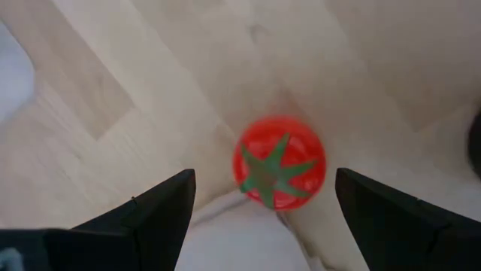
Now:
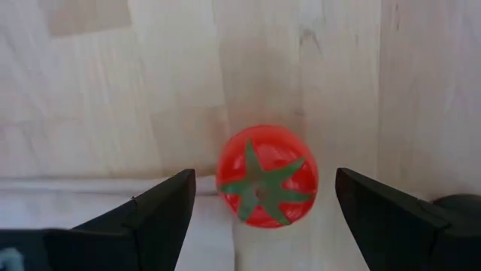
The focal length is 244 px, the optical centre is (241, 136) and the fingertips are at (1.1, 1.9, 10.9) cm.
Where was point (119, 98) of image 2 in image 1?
[152, 158]
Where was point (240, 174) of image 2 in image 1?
[247, 172]
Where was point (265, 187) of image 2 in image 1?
[271, 173]
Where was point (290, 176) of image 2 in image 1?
[290, 156]
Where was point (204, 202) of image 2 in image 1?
[245, 208]
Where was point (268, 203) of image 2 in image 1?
[283, 186]
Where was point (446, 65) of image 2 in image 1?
out of view
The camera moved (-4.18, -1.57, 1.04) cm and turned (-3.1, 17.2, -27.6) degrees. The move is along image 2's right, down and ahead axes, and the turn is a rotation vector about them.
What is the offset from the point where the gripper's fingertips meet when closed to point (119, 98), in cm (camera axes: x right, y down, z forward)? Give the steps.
Match in image 1: (152, 158)
Lens distortion: small
With the camera's turn undone = (152, 158) rotated by (3.1, -17.2, 27.6) degrees = (62, 77)
Shift in x = 62 - 119 = -57 px
Pixels from centre = 62 - 241 = -179 px
Depth = (focal length * move right - pixels from centre * move ahead) / shift = (244 * (-4.18) - (-179) * 1.04) / (-57) = (-1019.92 - (-186.16)) / (-57) = -833.76 / (-57) = 14.6 cm
Right of the camera = (x - centre x) * depth / focal length = (119 - 241) * 14.6 / 244 = -7.3 cm
Down from the camera = (y - centre y) * depth / focal length = (98 - 136) * 14.6 / 244 = -2.3 cm
From the fingertips = (right, down, depth) - fingertips = (-7.3, -2.3, 14.6) - (1.1, 1.9, 10.9) = (-8.4, -4.2, 3.7) cm
Between the fingers? no
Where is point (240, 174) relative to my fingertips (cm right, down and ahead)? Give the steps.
Match in image 1: (247, 172)
Lens distortion: small
With the camera's turn undone = (247, 172) rotated by (3.1, -17.2, 27.6) degrees = (160, 141)
Shift in x = 160 - 240 = -80 px
Pixels from centre = 160 - 241 = -81 px
Depth = (focal length * move right - pixels from centre * move ahead) / shift = (244 * (-4.18) - (-81) * 1.04) / (-80) = (-1019.92 - (-84.24)) / (-80) = -935.68 / (-80) = 11.7 cm
Right of the camera = (x - centre x) * depth / focal length = (240 - 241) * 11.7 / 244 = 0.0 cm
Down from the camera = (y - centre y) * depth / focal length = (174 - 136) * 11.7 / 244 = 1.8 cm
From the fingertips = (right, down, depth) - fingertips = (0.0, 1.8, 11.7) - (1.1, 1.9, 10.9) = (-1.1, -0.1, 0.8) cm
Between the fingers? maybe
